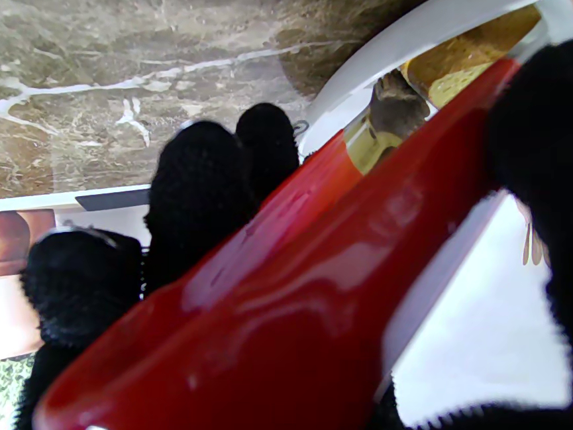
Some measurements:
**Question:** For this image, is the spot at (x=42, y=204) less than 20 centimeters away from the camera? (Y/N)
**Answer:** N.

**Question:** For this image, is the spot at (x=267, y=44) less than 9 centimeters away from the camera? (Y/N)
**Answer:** N.

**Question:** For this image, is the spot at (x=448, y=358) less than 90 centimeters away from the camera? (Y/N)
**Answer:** Y.

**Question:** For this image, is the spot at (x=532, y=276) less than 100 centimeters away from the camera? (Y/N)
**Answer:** Y.

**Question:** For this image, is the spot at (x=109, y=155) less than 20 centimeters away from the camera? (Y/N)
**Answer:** N.

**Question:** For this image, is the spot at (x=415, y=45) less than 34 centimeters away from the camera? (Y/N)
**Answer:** Y.

